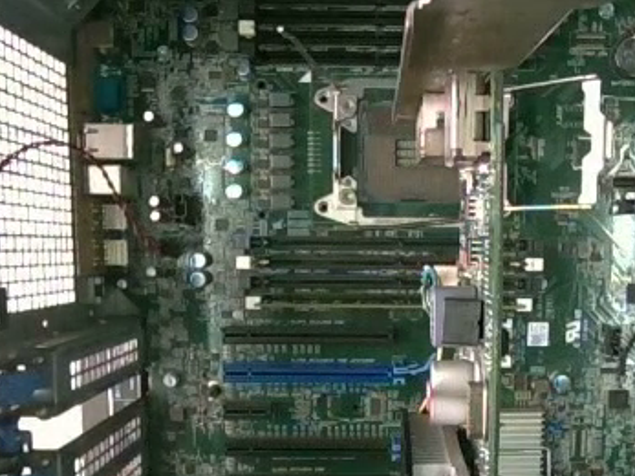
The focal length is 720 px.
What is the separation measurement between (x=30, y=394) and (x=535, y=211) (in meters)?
0.26

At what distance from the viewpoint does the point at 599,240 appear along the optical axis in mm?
374

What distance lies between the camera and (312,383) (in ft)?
1.27

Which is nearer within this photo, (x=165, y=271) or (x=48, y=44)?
(x=48, y=44)

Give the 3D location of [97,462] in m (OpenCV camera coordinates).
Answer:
(-0.098, 0.101, 0.326)

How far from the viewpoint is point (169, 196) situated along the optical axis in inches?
15.51

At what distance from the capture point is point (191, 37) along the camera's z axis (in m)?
0.39

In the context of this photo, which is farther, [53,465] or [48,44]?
[48,44]

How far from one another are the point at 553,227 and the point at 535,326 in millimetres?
54

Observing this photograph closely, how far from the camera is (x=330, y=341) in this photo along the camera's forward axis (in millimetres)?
383

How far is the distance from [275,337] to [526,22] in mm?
297

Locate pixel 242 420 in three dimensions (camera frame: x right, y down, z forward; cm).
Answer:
(-4.1, 9.9, 39.0)

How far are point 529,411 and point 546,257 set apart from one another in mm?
83

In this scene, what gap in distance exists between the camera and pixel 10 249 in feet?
0.99

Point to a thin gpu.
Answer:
(496, 429)

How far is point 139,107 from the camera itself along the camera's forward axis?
0.40 metres

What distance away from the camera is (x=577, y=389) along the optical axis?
374 millimetres

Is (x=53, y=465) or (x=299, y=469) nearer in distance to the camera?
(x=53, y=465)
